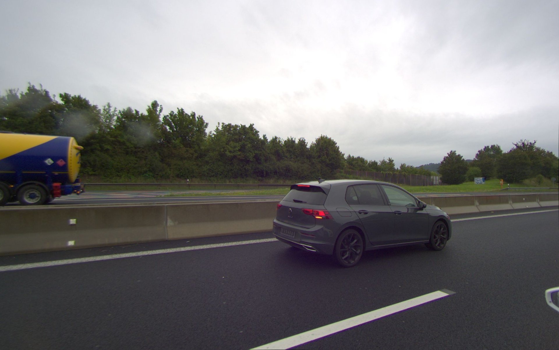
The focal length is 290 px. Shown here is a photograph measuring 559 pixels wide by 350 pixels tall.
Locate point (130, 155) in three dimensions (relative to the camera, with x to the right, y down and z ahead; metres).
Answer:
(-21.03, -2.95, 39.89)

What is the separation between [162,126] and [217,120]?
39.3 feet

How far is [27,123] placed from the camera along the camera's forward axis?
3232 centimetres

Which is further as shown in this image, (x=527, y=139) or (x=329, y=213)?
(x=527, y=139)

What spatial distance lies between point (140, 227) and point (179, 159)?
39346 mm

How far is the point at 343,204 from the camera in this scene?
4922mm

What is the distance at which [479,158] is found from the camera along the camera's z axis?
262 feet

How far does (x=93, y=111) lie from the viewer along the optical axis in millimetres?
39851

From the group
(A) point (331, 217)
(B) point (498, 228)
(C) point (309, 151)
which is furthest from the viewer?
(C) point (309, 151)

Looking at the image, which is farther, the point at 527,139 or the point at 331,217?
the point at 527,139

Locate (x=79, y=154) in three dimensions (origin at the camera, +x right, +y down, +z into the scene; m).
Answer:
(-10.04, -1.08, 14.20)

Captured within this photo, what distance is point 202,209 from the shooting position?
7.24 meters

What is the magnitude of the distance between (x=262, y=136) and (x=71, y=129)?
31.9 m

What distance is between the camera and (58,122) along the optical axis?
39239 mm

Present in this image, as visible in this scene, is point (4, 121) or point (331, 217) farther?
point (4, 121)

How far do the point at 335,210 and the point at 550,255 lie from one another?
460 centimetres

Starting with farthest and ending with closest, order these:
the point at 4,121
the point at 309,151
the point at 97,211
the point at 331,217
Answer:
the point at 309,151 > the point at 4,121 > the point at 97,211 > the point at 331,217

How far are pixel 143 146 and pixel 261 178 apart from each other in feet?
68.8

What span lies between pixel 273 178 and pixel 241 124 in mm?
11682

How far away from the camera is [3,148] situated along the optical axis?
1286cm

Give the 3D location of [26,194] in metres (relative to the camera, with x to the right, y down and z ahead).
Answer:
(-13.19, 0.87, 14.81)

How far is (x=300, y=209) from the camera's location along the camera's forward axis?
176 inches

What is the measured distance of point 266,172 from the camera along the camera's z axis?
182 ft
